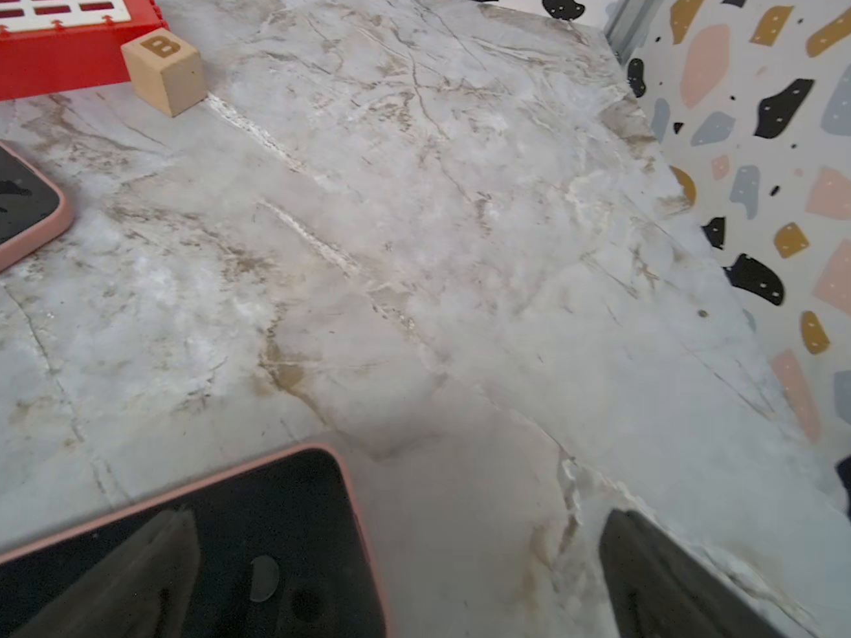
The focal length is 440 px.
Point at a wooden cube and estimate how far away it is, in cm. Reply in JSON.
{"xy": [162, 71], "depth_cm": 24.0}
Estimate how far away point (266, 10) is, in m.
0.345
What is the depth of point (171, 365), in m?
0.186
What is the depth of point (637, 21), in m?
0.454
